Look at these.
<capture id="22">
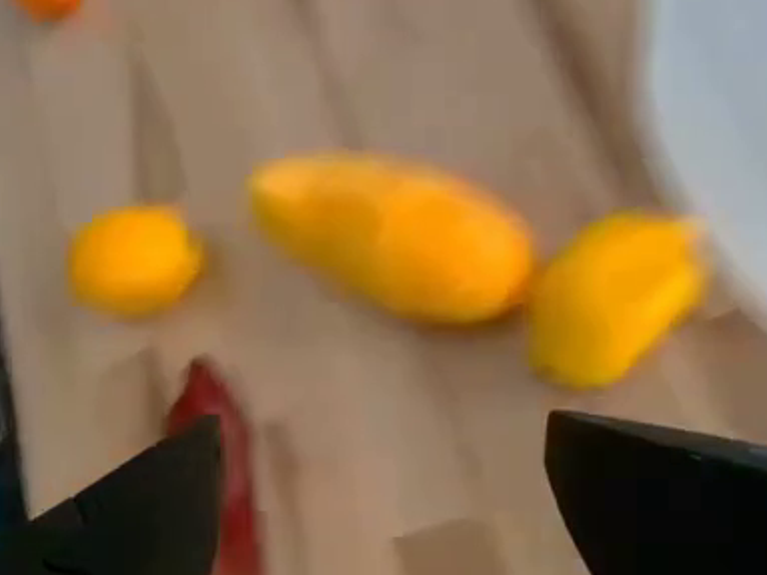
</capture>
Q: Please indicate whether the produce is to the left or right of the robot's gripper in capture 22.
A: Right.
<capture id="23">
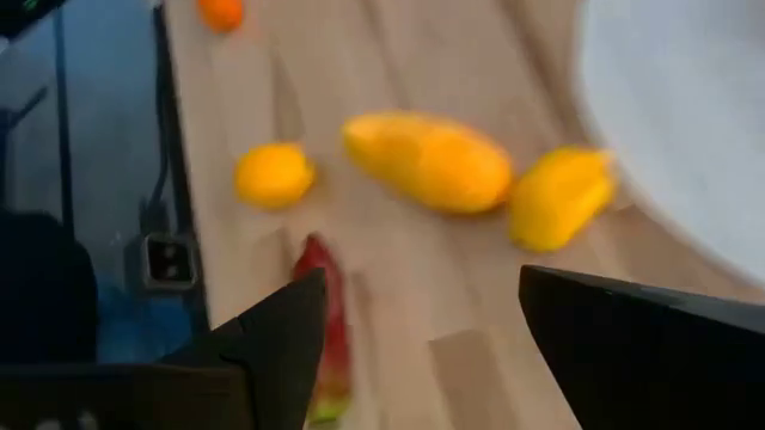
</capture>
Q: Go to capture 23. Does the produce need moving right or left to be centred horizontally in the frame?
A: Left.
